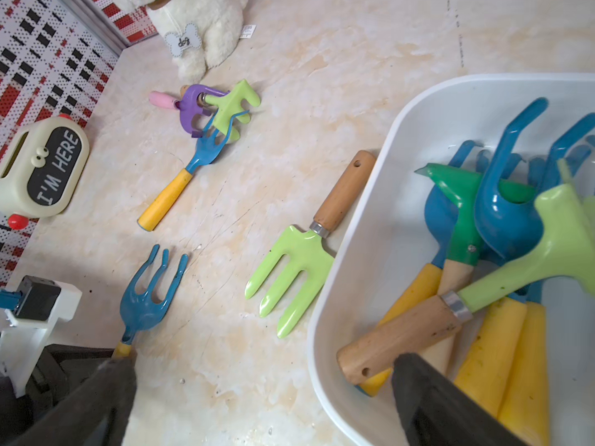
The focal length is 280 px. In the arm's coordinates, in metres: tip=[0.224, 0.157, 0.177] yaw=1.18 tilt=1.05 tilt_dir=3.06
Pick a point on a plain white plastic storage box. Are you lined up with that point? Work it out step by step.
Plain white plastic storage box: pixel (456, 108)
Spot straight below the gripper: (346, 382)
Gap right in the picture ≈ 0.113 m
Gap up in the picture ≈ 0.179 m
Picture right, in the arm's axes = (cos(yaw), sin(yaw)) = (cos(1.18), sin(1.18)) = (0.381, 0.925)
Picture up, in the arm's axes = (-sin(yaw), cos(yaw)) = (-0.925, 0.381)
Move = gap right × picture right + gap up × picture up = 0.113 × (0.381, 0.925) + 0.179 × (-0.925, 0.381) = (-0.123, 0.173) m
Goal = tip + move = (0.224, 0.157) + (-0.123, 0.173) = (0.101, 0.330) m
Distance to move = √((-0.123)² + 0.173²) = 0.212 m
Lined up (within 0.02 m)? 0.212 ≥ 0.02, so no
